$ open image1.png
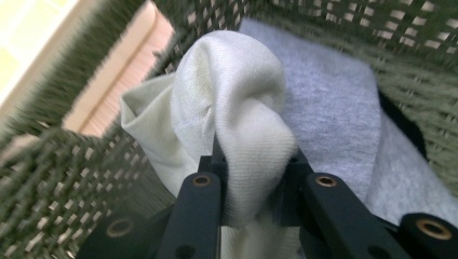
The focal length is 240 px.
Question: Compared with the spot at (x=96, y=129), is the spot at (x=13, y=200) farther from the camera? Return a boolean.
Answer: false

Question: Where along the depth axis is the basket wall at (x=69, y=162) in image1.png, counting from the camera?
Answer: 12.9 centimeters.

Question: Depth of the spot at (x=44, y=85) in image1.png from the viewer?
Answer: Estimated at 10.0 centimeters.

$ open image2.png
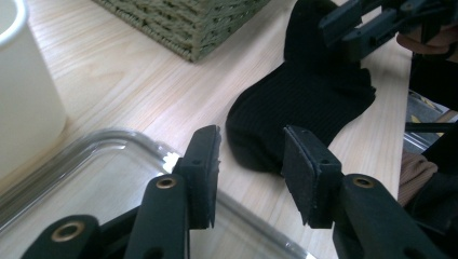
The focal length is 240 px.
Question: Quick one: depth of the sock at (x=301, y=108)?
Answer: Looks like 20.2 centimeters.

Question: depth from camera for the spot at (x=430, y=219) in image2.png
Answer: 24.1 centimeters.

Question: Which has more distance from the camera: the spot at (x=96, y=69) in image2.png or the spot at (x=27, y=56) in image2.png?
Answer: The spot at (x=96, y=69) in image2.png lies farther out.

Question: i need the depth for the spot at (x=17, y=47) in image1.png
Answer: Estimated at 25.3 centimeters.

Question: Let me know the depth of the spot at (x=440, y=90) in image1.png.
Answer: I'd estimate 15.0 centimeters.

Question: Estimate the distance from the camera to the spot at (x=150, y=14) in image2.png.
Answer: Roughly 19.3 centimeters.

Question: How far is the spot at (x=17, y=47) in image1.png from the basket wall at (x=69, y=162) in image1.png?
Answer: I'd say 21.7 centimeters.

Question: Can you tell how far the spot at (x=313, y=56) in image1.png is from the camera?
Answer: Roughly 16.8 centimeters.

